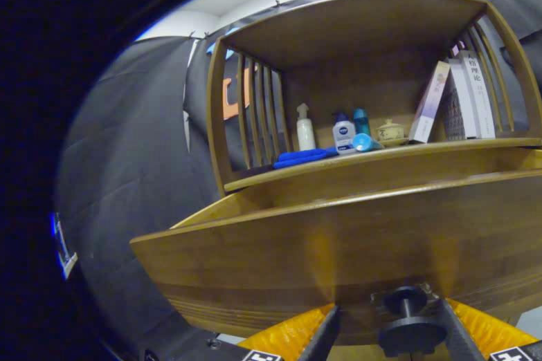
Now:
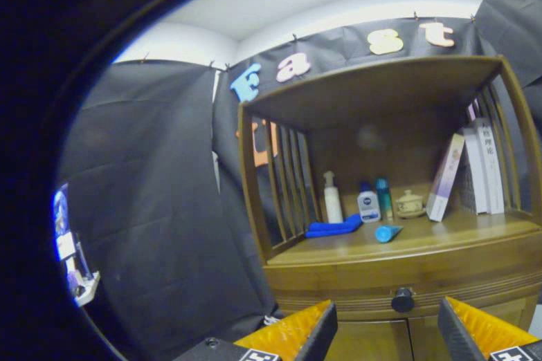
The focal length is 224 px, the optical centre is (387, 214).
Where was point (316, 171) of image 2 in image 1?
[289, 109]
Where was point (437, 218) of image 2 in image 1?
[421, 139]
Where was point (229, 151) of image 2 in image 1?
[199, 108]
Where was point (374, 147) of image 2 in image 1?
[351, 81]
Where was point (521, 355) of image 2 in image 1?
on the gripper
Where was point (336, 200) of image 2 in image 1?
[309, 131]
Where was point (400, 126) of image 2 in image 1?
[380, 62]
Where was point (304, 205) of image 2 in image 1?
[275, 144]
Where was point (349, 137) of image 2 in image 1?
[326, 73]
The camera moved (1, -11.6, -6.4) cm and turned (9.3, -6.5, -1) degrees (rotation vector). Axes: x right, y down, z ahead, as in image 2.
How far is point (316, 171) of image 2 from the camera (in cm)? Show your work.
Same point in image 1: (289, 109)
Lens distortion: too large to triangulate
Estimated depth ~ 70.7 cm
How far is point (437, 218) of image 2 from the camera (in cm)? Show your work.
Same point in image 1: (421, 139)
Lens distortion: too large to triangulate
Estimated depth ~ 53.1 cm
